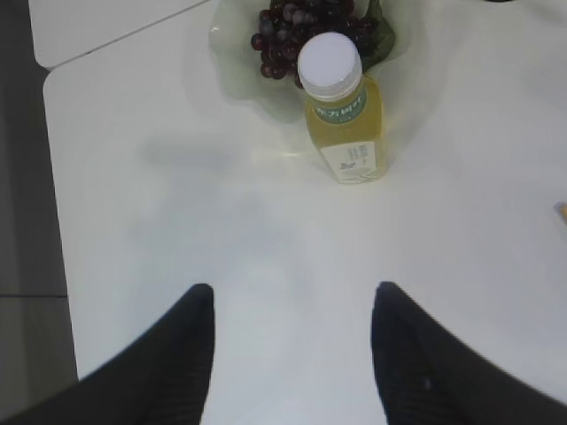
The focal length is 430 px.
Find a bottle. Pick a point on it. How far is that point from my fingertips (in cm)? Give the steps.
Where the fingertips would meet: at (292, 312), depth: about 12.0 cm
Bottle: at (343, 110), depth: about 30.7 cm
Forward = object depth - fingertip depth = 30.7 - 12.0 = 18.7 cm
Right of the fingertips: about 4.0 cm
Down from the fingertips: about -9.4 cm
Total distance = sqrt(forward^2 + right^2 + down^2) = sqrt(18.7^2 + 4.0^2 + (-9.4)^2) = 21.3 cm
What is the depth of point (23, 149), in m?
0.906
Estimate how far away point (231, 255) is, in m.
0.483
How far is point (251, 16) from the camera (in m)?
0.512
